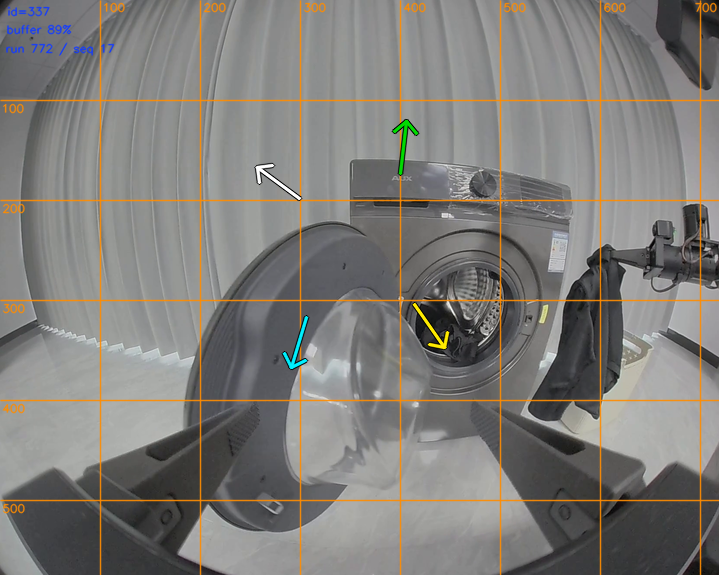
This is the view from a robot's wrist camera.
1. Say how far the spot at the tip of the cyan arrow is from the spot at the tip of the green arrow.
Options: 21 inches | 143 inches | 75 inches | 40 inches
40 inches
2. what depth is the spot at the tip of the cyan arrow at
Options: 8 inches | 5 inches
8 inches
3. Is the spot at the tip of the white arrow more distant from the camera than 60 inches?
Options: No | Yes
No
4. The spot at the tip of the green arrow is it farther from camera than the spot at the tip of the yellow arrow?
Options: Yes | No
Yes
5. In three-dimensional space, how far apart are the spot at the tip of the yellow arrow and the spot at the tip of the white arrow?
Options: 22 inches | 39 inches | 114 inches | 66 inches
39 inches
